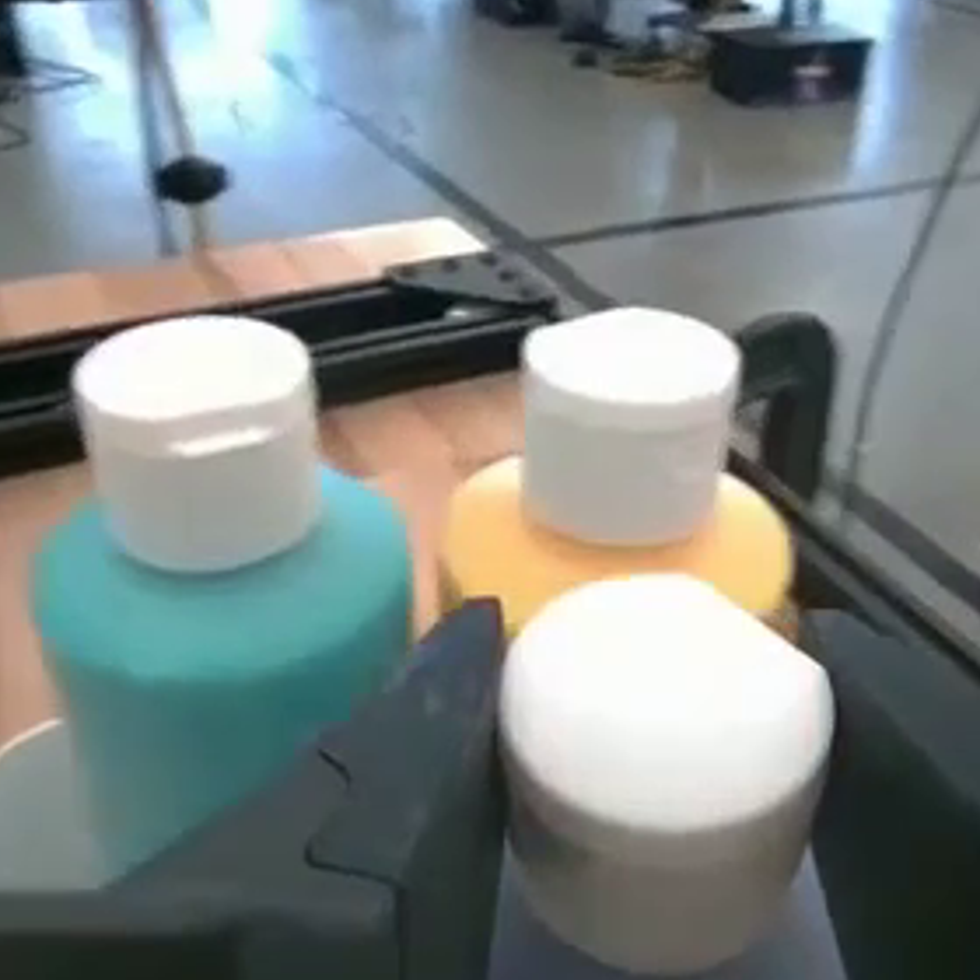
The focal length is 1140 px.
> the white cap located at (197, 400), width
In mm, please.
26
